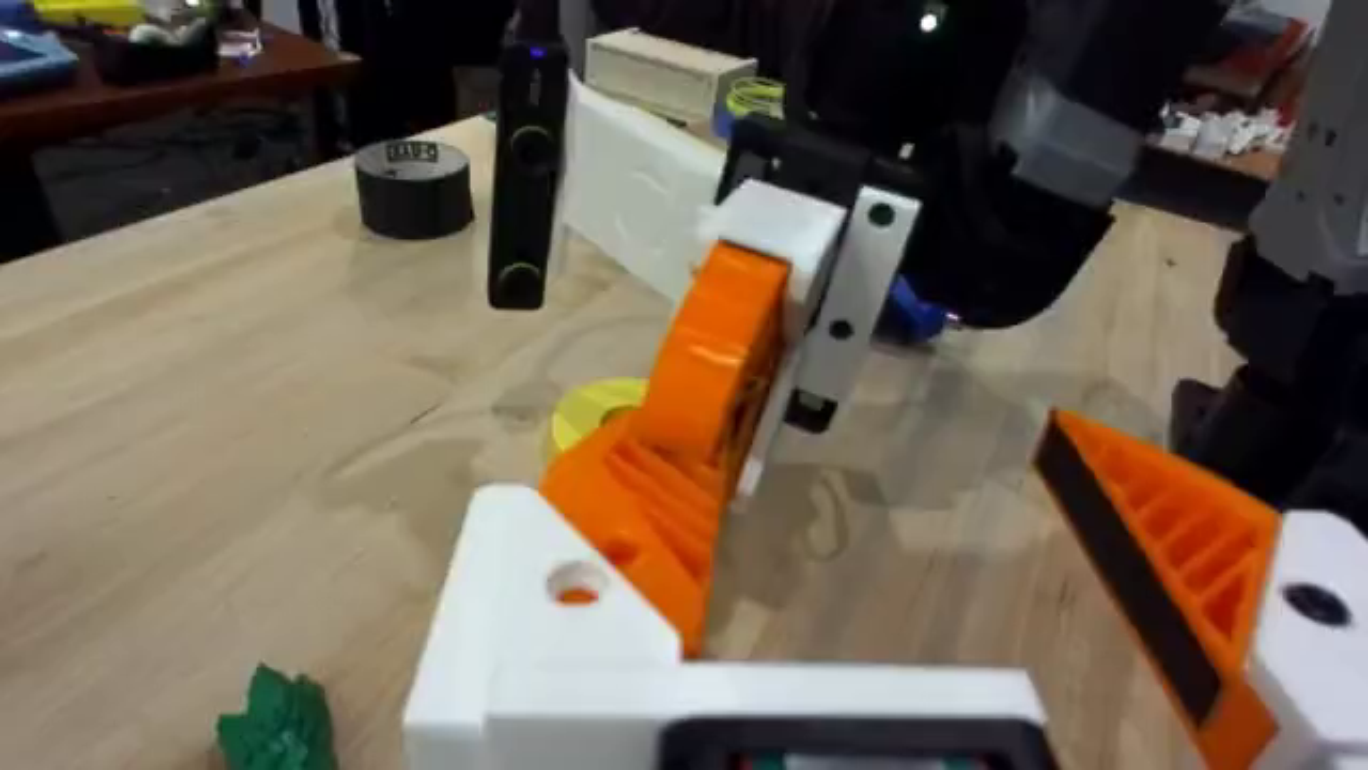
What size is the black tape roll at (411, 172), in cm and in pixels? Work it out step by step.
Real size ≈ 7.9 cm
Opposite edges: (360, 190), (469, 190)
Apparent size = 469 − 360 = 109 px
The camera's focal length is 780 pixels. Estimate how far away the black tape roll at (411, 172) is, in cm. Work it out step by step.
Distance from the camera = focal length × real size ÷ apparent size = 780 × 7.9 ÷ 109 = 56.5 cm
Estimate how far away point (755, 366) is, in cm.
19.4
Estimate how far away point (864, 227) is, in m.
0.241
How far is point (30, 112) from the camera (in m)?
0.984
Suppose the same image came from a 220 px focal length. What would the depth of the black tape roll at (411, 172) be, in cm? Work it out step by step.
Distance from the camera = focal length × real size ÷ apparent size = 220 × 7.9 ÷ 109 = 15.9 cm
